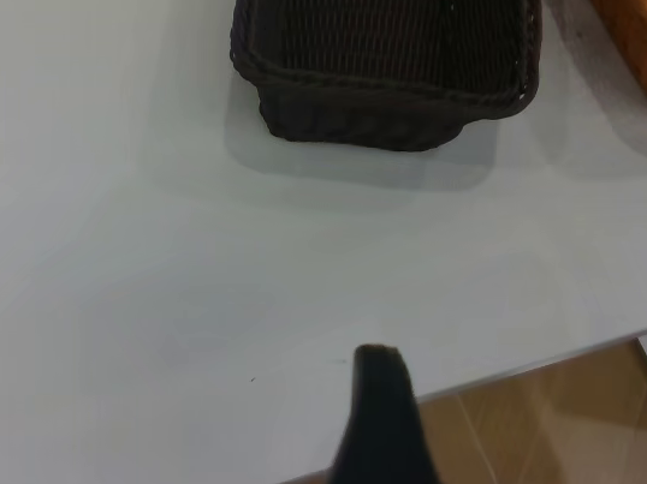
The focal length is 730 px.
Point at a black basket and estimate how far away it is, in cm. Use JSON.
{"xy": [391, 37], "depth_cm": 58.9}
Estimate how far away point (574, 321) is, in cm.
49.9
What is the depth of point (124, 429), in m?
0.465
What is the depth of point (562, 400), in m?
1.276
